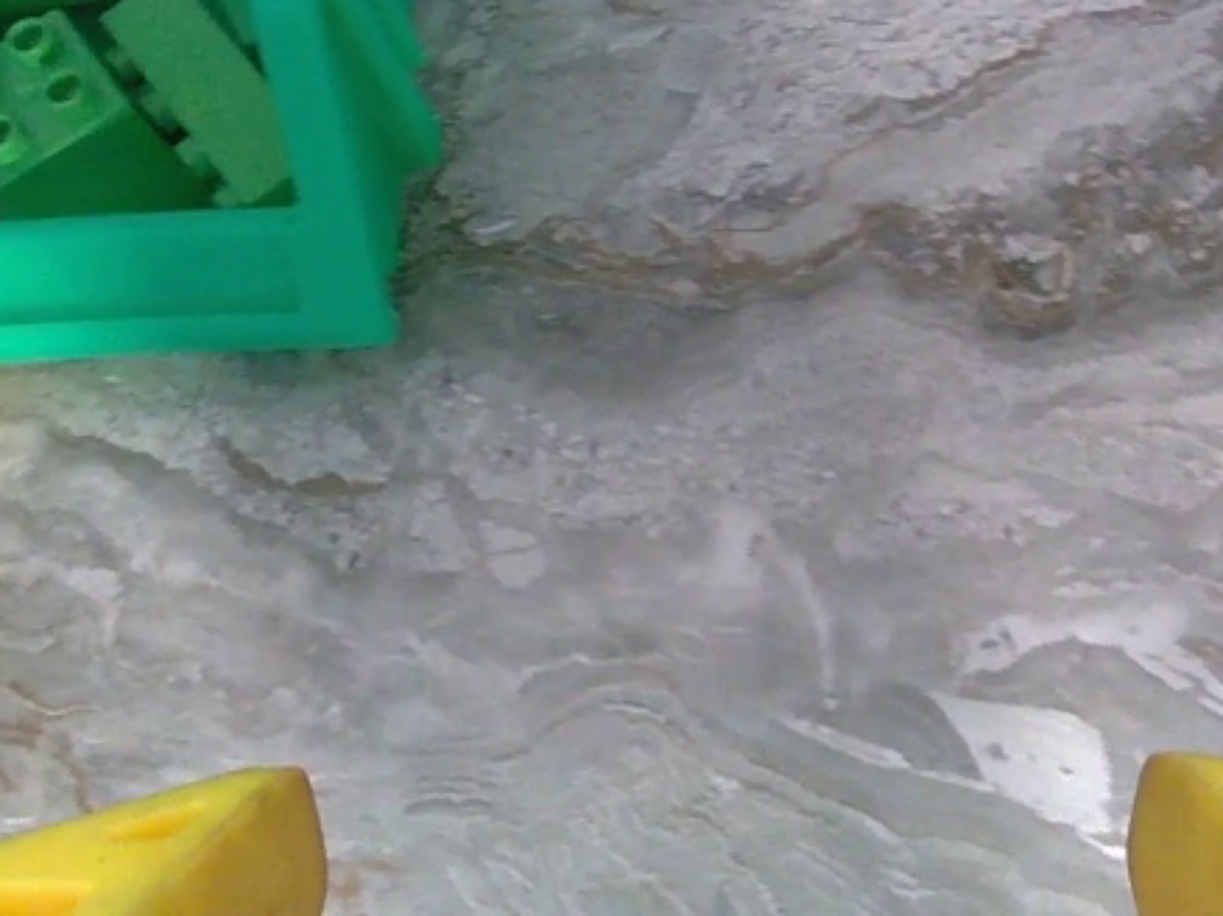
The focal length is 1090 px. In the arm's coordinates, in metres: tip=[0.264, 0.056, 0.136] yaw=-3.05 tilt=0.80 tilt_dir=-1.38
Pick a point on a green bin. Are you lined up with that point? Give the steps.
Green bin: pixel (99, 291)
Going straight down, the gripper lands at: (795, 811)
Gap right in the image ≈ -0.130 m
Gap up in the image ≈ 0.097 m
Image right, in the arm's axes = (cos(yaw), sin(yaw)) = (cos(-3.05), sin(-3.05)) = (-0.996, -0.091)
Image up, in the arm's axes = (-sin(yaw), cos(yaw)) = (0.091, -0.996)
Move = gap right × image right + gap up × image up = -0.130 × (-0.996, -0.091) + 0.097 × (0.091, -0.996) = (0.138, -0.085) m
Goal = tip + move = (0.264, 0.056) + (0.138, -0.085) = (0.402, -0.029) m
Distance to move = √(0.138² + (-0.085)²) = 0.162 m
Lined up (within 0.02 m)? 0.162 ≥ 0.02, so no
